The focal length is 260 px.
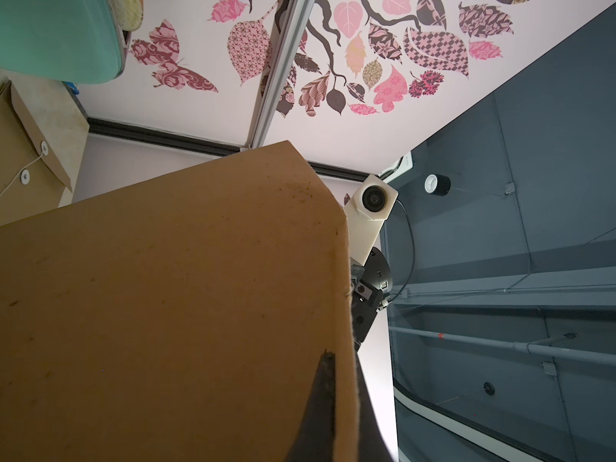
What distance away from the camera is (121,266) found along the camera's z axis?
6.52 inches

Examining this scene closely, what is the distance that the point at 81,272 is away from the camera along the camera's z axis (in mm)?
169

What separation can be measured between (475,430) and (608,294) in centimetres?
119.1

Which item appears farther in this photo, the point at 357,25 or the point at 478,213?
the point at 478,213

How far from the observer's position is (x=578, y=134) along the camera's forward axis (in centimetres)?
187.3

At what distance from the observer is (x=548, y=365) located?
1.982m

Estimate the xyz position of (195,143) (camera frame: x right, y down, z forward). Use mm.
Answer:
(-345, -260, 843)

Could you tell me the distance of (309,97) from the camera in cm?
67.1

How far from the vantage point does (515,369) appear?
2.236 meters

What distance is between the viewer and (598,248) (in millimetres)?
1735

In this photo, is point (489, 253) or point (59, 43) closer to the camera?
point (59, 43)

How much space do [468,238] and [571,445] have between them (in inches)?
69.33

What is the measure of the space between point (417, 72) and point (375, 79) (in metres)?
0.099

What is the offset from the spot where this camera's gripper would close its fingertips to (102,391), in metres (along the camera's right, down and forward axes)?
(-0.101, 0.019, 0.031)

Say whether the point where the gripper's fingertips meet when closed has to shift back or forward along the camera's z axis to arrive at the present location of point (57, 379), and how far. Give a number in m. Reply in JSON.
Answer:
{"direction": "forward", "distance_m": 0.039}

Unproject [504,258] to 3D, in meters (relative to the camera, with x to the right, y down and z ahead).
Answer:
(1.958, 0.256, 2.387)

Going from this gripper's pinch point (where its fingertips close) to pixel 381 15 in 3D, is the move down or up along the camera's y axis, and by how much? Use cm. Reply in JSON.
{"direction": "up", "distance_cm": 42.7}

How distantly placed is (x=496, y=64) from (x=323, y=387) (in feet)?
2.476

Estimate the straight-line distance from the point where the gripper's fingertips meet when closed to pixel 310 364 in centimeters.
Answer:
1.3

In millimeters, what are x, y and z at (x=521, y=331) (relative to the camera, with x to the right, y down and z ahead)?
(1950, 857, 2192)

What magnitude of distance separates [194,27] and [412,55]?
0.448 meters

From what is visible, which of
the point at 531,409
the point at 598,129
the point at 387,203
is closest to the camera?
the point at 387,203

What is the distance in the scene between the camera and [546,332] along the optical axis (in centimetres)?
201.0

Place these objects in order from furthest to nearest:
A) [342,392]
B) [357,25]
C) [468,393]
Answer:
1. [468,393]
2. [357,25]
3. [342,392]

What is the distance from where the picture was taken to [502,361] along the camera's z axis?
2.347m

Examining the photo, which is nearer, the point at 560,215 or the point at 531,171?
the point at 560,215

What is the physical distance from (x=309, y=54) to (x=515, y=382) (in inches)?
119.60
